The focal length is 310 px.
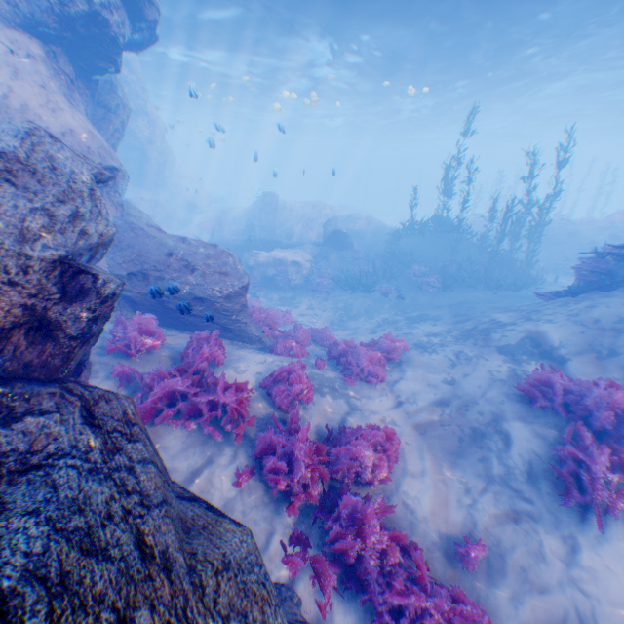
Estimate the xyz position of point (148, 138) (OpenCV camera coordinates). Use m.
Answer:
(-12.42, -13.16, 23.72)

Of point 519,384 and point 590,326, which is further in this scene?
point 590,326

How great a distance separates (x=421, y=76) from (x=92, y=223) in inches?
1130

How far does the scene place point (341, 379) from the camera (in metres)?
8.20

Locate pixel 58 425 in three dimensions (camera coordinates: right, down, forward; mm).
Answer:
(-2175, 976, 2682)

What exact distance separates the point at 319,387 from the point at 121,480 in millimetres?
5285

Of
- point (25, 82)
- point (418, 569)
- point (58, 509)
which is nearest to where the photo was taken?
point (58, 509)

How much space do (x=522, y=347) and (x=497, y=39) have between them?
1954 cm

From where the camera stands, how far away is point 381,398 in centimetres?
788

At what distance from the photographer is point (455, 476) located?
19.2 ft

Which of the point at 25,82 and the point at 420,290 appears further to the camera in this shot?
the point at 420,290

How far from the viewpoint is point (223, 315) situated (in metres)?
9.42

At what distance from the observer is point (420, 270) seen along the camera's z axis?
673 inches

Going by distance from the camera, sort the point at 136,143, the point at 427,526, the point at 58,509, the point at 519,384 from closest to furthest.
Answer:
the point at 58,509, the point at 427,526, the point at 519,384, the point at 136,143

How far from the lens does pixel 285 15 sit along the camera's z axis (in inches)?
637

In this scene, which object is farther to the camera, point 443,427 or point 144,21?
point 144,21

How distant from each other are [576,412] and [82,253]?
28.9 ft

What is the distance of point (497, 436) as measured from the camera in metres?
6.34

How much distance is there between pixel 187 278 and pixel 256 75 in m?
25.1

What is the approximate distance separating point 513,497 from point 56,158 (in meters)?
9.04

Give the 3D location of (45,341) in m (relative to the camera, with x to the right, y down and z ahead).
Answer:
(-3.01, 0.34, 3.53)

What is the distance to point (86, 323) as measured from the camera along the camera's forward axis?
3.91 meters

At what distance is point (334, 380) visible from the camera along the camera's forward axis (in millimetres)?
8062
